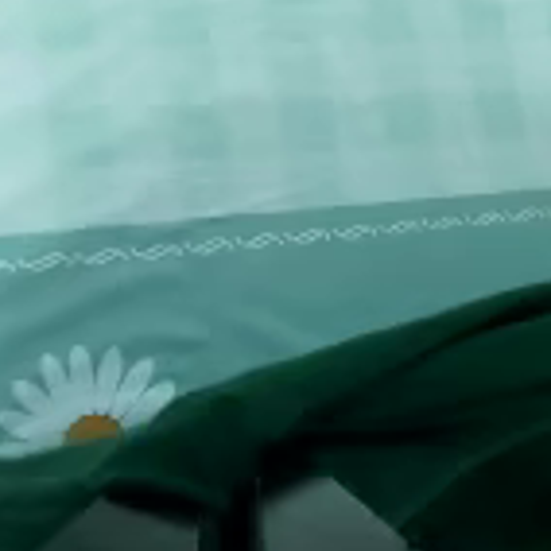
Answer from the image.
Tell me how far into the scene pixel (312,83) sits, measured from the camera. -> From where the picture was taken, pixel (312,83) is about 63 centimeters away.
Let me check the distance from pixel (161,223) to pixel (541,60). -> A straight line from pixel (161,223) to pixel (541,60) would be 32 centimeters long.
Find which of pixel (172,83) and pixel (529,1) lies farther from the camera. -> Checking pixel (172,83) against pixel (529,1), the farther from the camera turns out to be pixel (529,1).
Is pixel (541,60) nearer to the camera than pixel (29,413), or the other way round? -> Of pixel (541,60) and pixel (29,413), the one nearer the lens is pixel (29,413).
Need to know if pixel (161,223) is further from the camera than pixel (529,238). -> no
